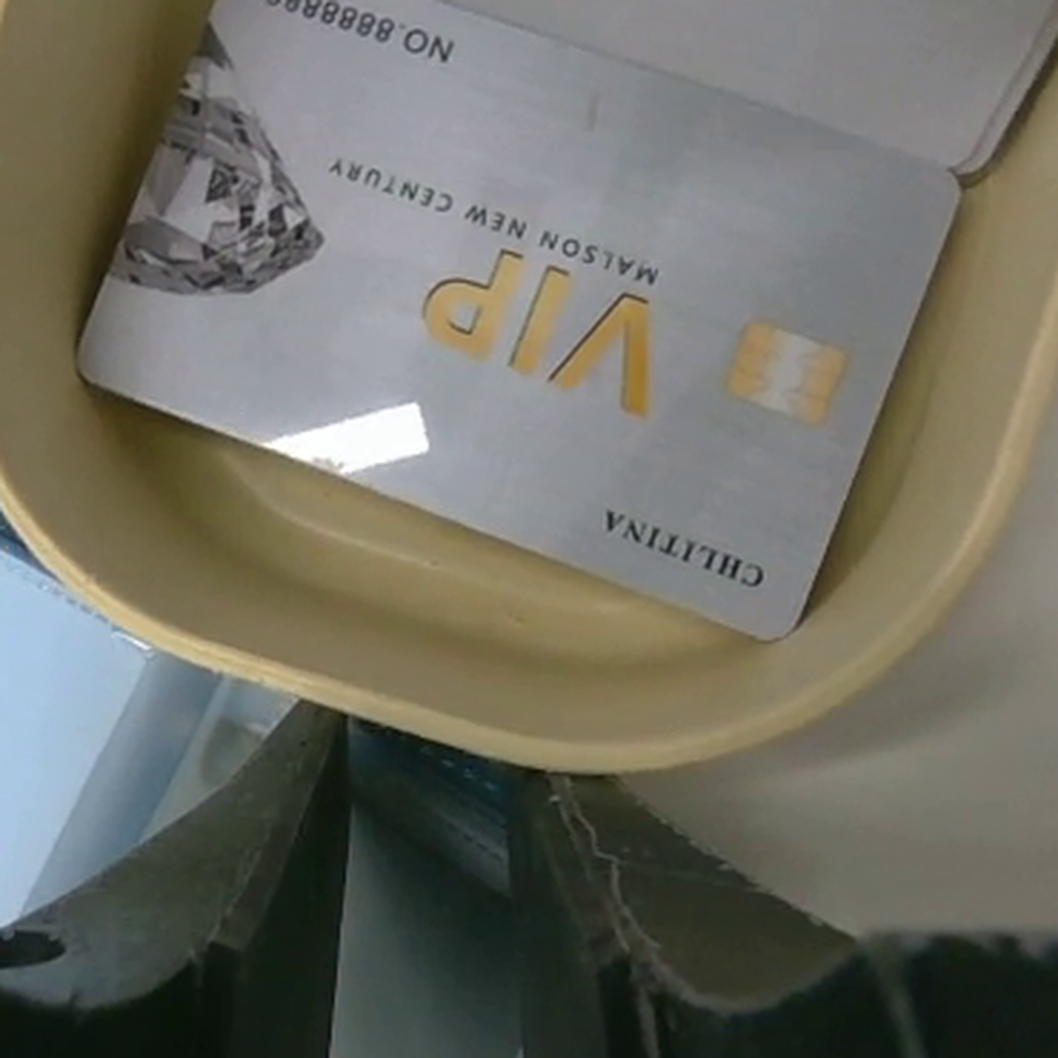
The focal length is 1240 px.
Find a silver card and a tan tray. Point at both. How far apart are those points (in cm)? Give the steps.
Silver card: at (516, 275), depth ≈ 13.8 cm
Tan tray: at (304, 584), depth ≈ 14.4 cm
Offset in the image plane ≈ 4.2 cm
Depth offset = 14.4 - 13.8 = 0.6 cm
Total distance = √(offset in the image plane² + depth offset²) = √(4.2² + 0.6²) = 4.2 cm
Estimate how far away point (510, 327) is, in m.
0.14
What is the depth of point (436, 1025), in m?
0.15
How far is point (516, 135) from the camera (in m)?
0.14
